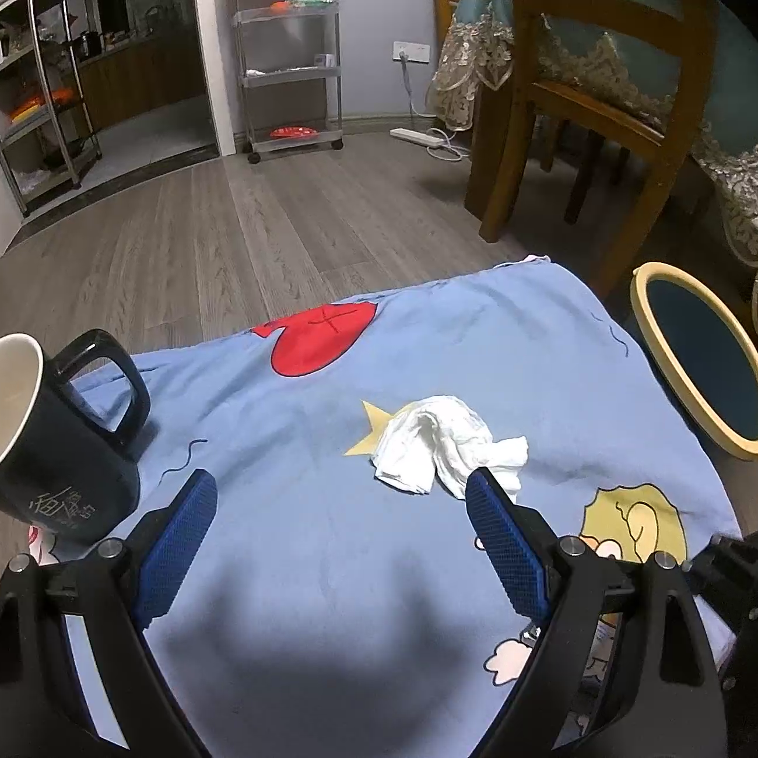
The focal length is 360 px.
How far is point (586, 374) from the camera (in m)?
0.235
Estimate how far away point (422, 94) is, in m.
1.154
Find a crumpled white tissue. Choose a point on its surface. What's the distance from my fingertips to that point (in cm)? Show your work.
Where the fingertips would meet: pixel (341, 475), depth ≈ 13.1 cm
Crumpled white tissue: pixel (442, 442), depth ≈ 19.3 cm
Ahead = object depth − fingertip depth = 19.3 − 13.1 = 6.2 cm
Right of the fingertips ≈ 5.6 cm
Down from the fingertips ≈ -0.1 cm
Straight-line distance = √(ahead² + right² + down²) = √(6.2² + 5.6² + (-0.1)²) = 8.4 cm
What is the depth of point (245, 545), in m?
0.177
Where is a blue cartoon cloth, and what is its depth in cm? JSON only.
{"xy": [322, 560], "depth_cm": 17.4}
